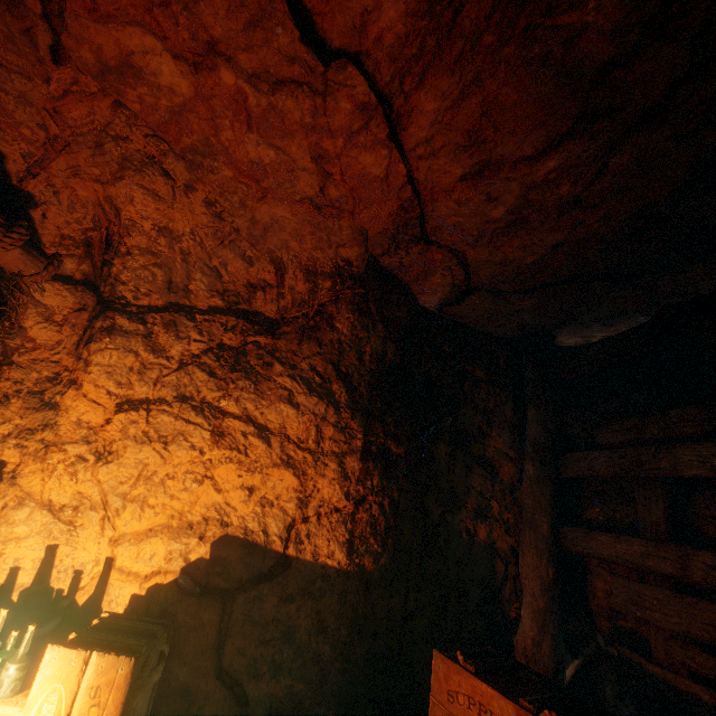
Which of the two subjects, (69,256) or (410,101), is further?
(69,256)

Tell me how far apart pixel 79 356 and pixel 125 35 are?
2589 mm

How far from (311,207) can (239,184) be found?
0.60 m

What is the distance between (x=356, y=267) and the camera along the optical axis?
3602 mm

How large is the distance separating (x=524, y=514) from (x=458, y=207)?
10.4ft

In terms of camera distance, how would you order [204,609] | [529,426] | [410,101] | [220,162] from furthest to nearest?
[529,426] → [204,609] → [220,162] → [410,101]

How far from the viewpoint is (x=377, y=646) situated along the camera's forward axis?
3268 millimetres

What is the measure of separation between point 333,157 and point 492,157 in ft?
3.44

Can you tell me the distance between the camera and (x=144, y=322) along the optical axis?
3.48 metres

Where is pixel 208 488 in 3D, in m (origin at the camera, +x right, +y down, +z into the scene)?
(-1.43, 1.25, 3.44)

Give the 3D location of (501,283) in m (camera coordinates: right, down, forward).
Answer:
(1.43, -0.74, 3.57)

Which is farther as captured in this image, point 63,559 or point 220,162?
point 63,559

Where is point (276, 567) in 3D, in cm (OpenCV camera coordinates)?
(-75, 193, 329)

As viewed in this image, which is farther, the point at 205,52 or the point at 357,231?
the point at 357,231

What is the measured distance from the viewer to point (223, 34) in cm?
190

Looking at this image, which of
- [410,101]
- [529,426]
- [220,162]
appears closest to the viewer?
[410,101]

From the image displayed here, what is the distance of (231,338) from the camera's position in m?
3.82

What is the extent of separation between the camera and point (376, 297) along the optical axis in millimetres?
3742

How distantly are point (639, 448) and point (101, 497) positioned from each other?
4800mm

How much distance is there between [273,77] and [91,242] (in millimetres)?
2577

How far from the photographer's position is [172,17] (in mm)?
1934

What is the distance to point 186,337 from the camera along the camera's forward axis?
3688mm

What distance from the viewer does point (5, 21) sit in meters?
2.06
